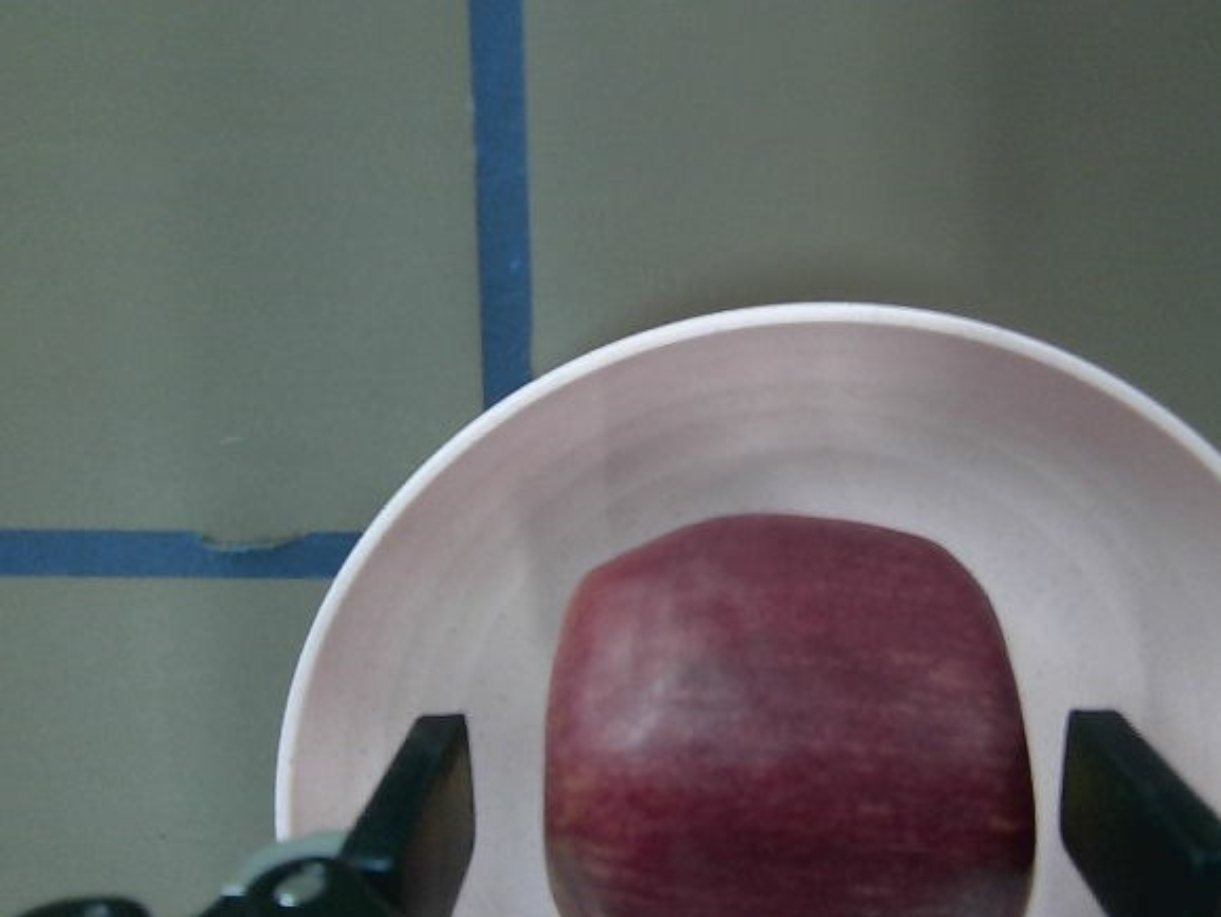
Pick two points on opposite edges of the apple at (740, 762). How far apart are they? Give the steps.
True size ≈ 6.3 cm
Edge pixels: (546, 762), (1029, 762)
Apparent size = 1029 - 546 = 483 px
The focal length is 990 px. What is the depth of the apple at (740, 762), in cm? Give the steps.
Distance from the camera = focal length * true size / apparent size = 990 * 6.3 / 483 = 12.9 cm
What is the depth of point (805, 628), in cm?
12.8
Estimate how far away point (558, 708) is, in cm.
13.6
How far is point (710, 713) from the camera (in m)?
0.124
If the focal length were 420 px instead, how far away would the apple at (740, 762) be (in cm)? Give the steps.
Distance from the camera = focal length * true size / apparent size = 420 * 6.3 / 483 = 5.5 cm
